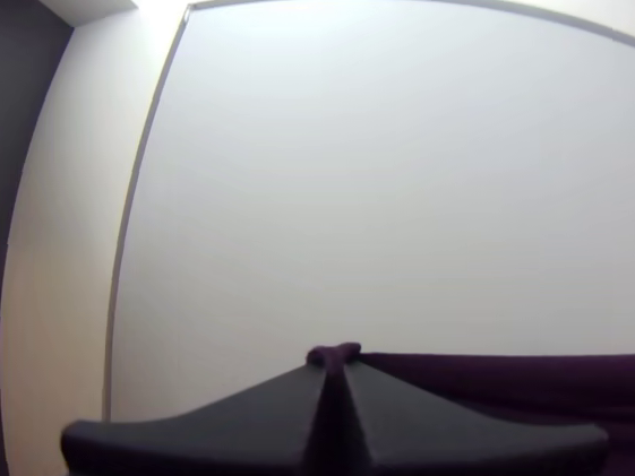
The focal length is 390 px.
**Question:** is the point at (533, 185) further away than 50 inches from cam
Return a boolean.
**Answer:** false

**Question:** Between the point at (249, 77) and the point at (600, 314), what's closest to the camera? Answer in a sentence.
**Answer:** The point at (249, 77) and the point at (600, 314) differ in depth, and the closer of them is the point at (600, 314).

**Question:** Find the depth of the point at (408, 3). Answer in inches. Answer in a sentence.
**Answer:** From the viewpoint of this photo, the point at (408, 3) is 29.9 inches away.

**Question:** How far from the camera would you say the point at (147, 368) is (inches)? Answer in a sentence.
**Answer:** The z-distance from the camera to the point at (147, 368) is 29.3 inches.

